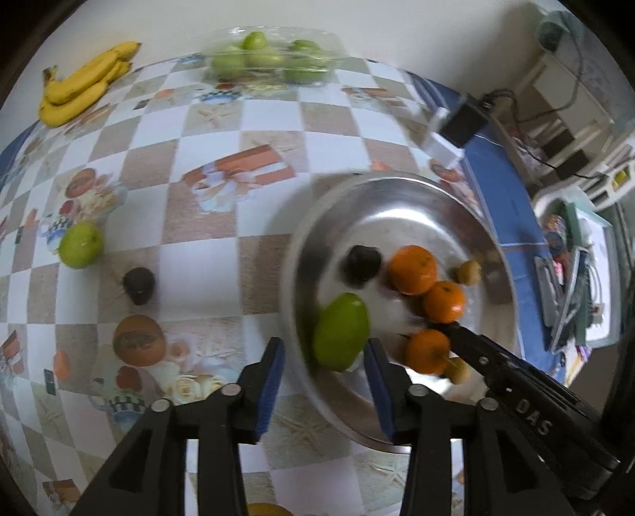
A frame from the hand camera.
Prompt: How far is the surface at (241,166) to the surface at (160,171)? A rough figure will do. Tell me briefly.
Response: Around 8 cm.

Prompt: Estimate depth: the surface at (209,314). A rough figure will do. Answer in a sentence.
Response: It's 16 cm away.

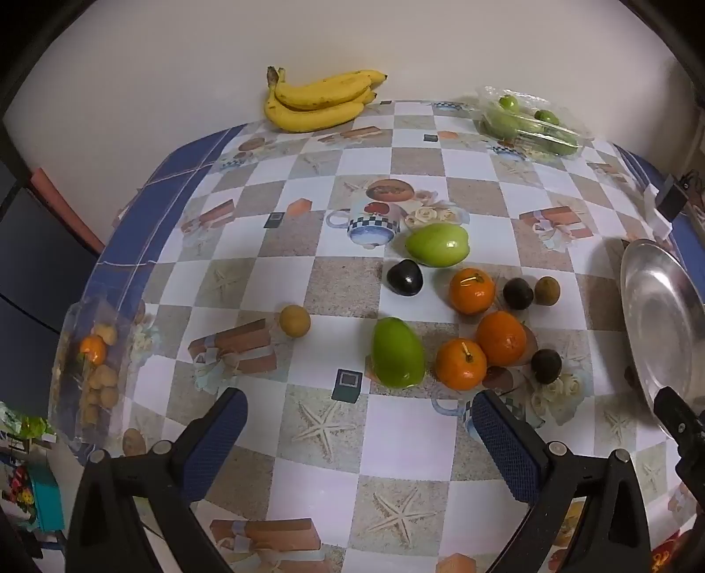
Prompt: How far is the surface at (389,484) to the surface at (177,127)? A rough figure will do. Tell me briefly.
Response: Around 78 cm.

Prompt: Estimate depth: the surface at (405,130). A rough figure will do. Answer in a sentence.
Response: It's 33 cm away.

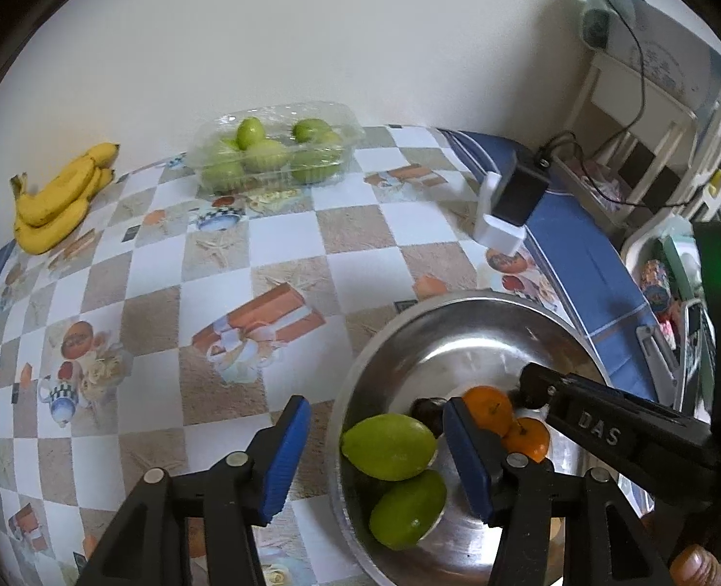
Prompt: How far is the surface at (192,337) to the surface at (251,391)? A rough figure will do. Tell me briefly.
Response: Around 7 cm.

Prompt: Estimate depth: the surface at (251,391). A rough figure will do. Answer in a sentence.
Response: It's 18 cm away.

